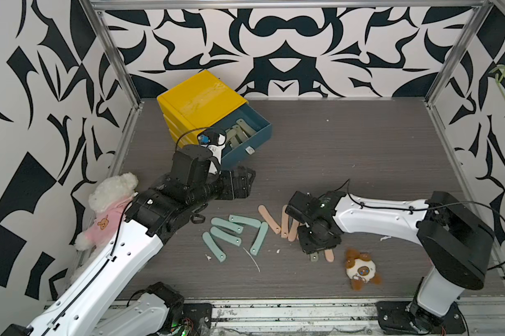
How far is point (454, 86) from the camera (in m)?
1.130
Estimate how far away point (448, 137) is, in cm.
117.8
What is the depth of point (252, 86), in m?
1.219
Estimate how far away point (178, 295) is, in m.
0.692
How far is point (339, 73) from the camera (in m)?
1.177
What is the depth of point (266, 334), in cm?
74.3
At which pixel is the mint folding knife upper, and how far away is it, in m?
(216, 222), 0.907 m
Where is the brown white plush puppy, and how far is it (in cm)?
(360, 267), 80.4 cm
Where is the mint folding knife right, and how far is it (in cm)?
(259, 239), 87.9 cm
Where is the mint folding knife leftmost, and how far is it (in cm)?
(221, 256), 84.7 cm
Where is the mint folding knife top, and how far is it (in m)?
(255, 224), 0.908 m
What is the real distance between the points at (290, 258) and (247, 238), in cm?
13.2
